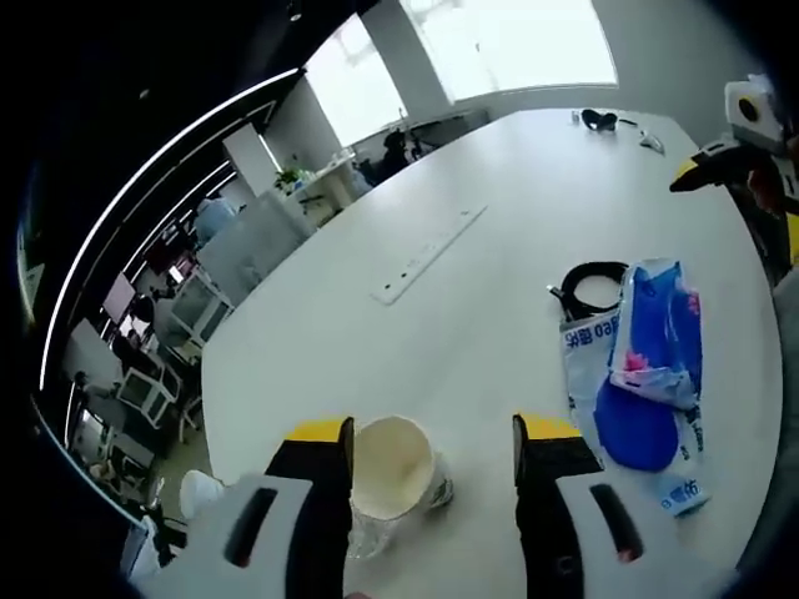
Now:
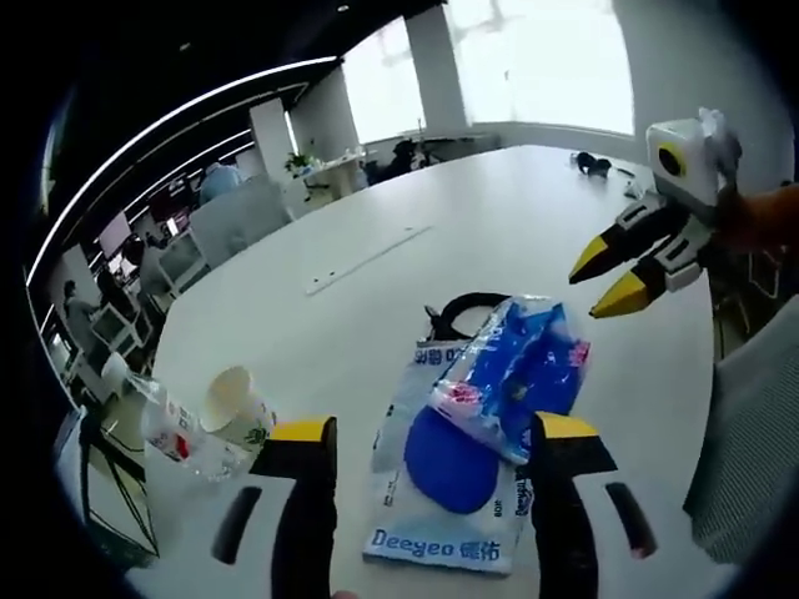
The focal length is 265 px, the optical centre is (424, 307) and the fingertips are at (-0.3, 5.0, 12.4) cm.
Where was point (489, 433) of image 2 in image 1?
[671, 390]
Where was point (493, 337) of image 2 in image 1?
[634, 304]
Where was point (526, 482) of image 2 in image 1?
[696, 422]
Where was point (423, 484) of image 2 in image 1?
[625, 459]
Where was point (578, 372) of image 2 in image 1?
[700, 319]
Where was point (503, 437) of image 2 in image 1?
[687, 388]
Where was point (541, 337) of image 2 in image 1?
[673, 294]
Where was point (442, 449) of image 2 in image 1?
[629, 421]
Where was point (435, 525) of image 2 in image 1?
[645, 489]
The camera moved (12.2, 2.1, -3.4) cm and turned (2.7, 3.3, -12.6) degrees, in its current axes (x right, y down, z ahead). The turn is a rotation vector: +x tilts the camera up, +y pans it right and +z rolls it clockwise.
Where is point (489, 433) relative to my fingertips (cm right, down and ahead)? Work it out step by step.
In image 1: (671, 390)
Lens distortion: too large to triangulate
Depth by eye ~ 17.7 cm
Right of the camera ~ 4.8 cm
Down from the camera ~ 9.4 cm
Offset = (right, down, depth) - fingertips = (4.8, 9.4, 17.7) - (-0.3, 5.0, 12.4) = (5.1, 4.4, 5.3) cm
Between the fingers? no
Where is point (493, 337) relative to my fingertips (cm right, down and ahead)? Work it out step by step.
In image 1: (634, 304)
Lens distortion: too large to triangulate
Depth by eye ~ 24.1 cm
Right of the camera = (x - centre x) * depth / focal length = (493 - 424) * 24.1 / 265 = 6.3 cm
Down from the camera = (y - centre y) * depth / focal length = (337 - 307) * 24.1 / 265 = 2.7 cm
Offset = (right, down, depth) - fingertips = (6.3, 2.7, 24.1) - (-0.3, 5.0, 12.4) = (6.6, -2.3, 11.7) cm
Between the fingers? no
